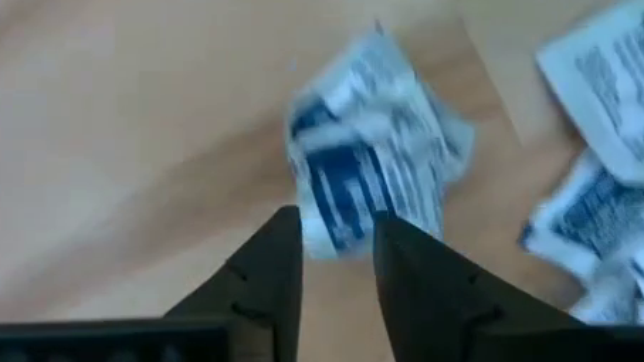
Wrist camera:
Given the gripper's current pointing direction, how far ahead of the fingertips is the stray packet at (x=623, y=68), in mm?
Approx. 22 mm.
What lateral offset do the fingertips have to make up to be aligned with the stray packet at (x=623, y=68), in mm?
About 74 mm right, I think.
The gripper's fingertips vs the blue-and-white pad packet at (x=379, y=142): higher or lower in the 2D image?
The gripper's fingertips are lower in the 2D image.
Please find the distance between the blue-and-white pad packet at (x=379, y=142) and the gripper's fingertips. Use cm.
Around 2.2 cm to the blue-and-white pad packet at (x=379, y=142).
